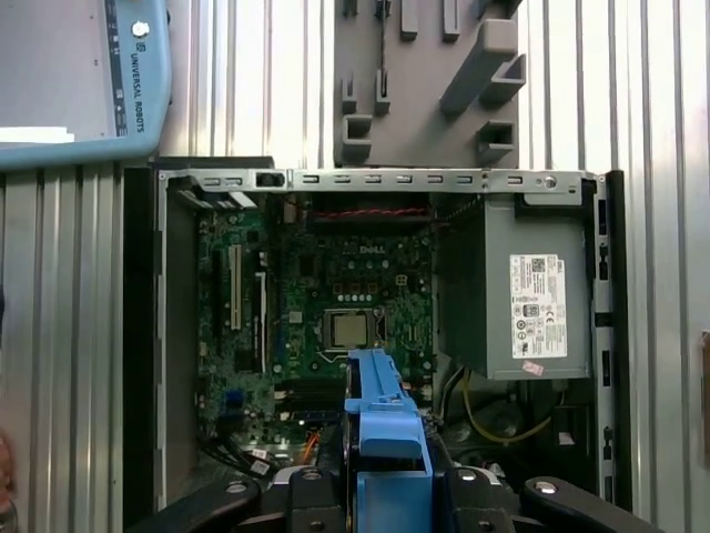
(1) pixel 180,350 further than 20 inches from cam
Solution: No
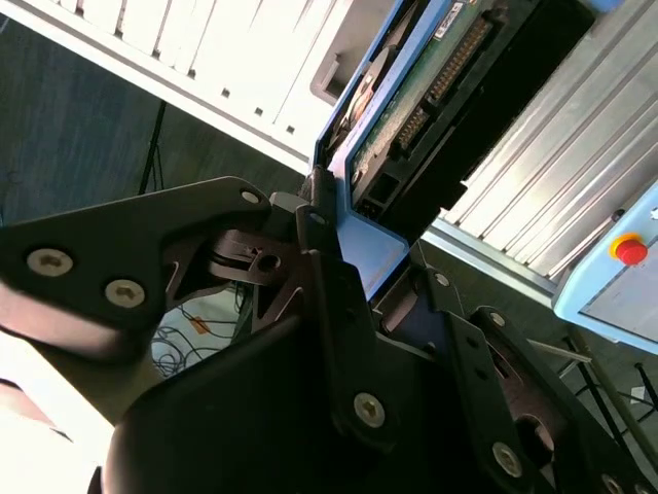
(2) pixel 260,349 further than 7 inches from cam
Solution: No
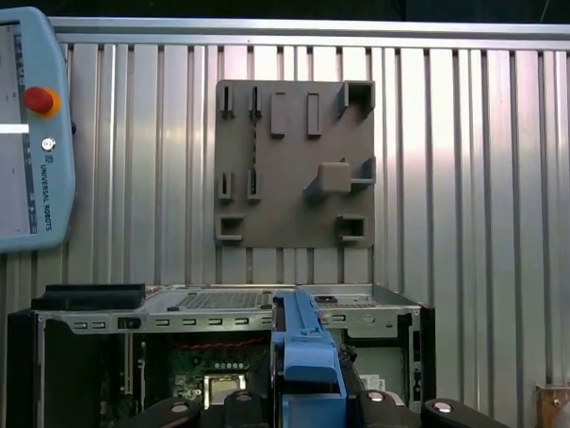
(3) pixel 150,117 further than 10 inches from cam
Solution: Yes
